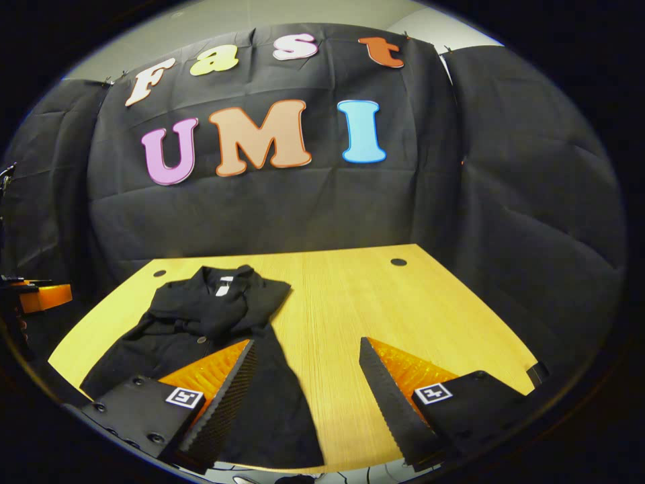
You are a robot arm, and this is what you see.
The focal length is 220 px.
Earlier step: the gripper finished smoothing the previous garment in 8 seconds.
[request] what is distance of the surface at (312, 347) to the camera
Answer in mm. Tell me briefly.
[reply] Roughly 349 millimetres.
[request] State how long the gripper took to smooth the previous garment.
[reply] It took 8 seconds.
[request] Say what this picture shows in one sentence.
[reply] A two-fingered gripper is held over a light wooden table with a dark garment lying on it, in front of a black curtain decorated with colourful letters.
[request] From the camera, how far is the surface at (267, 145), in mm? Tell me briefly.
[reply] It's 740 millimetres away.
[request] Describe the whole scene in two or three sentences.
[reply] A fisheye view looks past two black and orange gripper fingers onto a pale wooden tabletop, where a black garment with a collar is laid out on the left. Black cloth hangs behind and to the sides of the table. Large letters in several colours are fixed to the cloth at the back.
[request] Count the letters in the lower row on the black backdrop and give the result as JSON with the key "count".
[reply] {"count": 3}
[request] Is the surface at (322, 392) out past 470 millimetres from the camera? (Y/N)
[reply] N
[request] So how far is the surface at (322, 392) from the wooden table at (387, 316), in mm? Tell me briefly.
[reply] ~228 millimetres
